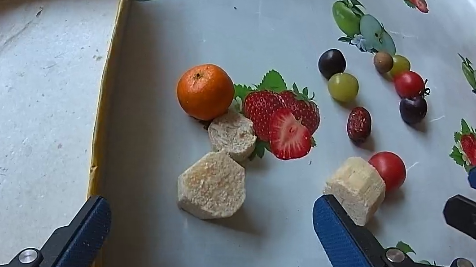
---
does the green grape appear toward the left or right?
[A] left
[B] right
[B] right
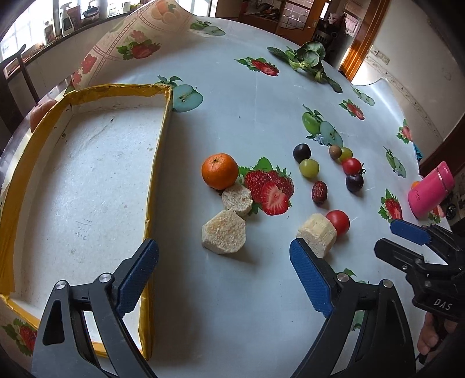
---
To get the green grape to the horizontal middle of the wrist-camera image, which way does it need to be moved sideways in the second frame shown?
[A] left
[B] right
[A] left
